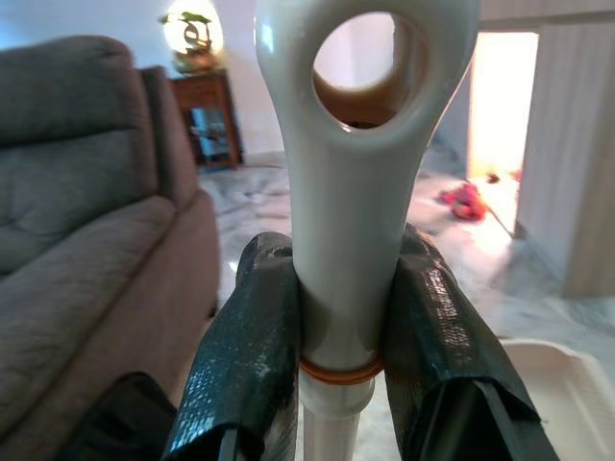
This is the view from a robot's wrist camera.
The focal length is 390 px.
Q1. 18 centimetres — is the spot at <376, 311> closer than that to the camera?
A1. yep

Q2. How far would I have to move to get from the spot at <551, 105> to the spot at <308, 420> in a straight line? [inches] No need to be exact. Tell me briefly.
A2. The estimated distance from the spot at <308, 420> to the spot at <551, 105> is 53 inches.

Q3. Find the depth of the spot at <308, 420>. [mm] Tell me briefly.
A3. The spot at <308, 420> sits 110 millimetres from the camera.

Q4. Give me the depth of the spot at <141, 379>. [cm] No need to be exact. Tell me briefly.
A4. Seen from the camera, the spot at <141, 379> lies at a depth of 82 centimetres.

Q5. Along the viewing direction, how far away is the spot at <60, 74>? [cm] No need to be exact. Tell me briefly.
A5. Along the camera's viewing axis, the spot at <60, 74> is 85 centimetres out.

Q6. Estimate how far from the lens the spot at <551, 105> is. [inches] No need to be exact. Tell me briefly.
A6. Seen from the camera, the spot at <551, 105> lies at a depth of 46 inches.

